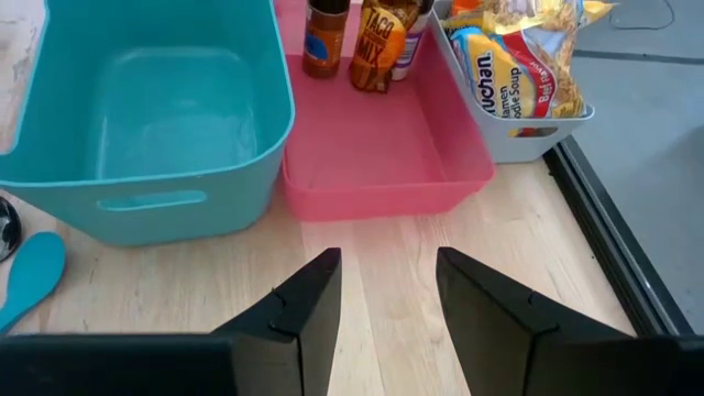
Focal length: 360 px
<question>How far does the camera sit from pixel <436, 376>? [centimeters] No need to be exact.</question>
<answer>Its depth is about 28 centimeters.</answer>
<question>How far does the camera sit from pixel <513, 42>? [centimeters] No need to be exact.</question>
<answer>Its depth is about 30 centimeters.</answer>
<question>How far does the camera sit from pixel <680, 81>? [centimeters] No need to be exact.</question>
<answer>Its depth is about 225 centimeters.</answer>
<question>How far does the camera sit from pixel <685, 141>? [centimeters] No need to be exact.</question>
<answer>Its depth is about 193 centimeters.</answer>
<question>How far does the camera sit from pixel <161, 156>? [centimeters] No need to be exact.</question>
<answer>Its depth is about 33 centimeters.</answer>
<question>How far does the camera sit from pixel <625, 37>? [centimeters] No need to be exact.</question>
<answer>Its depth is about 242 centimeters.</answer>
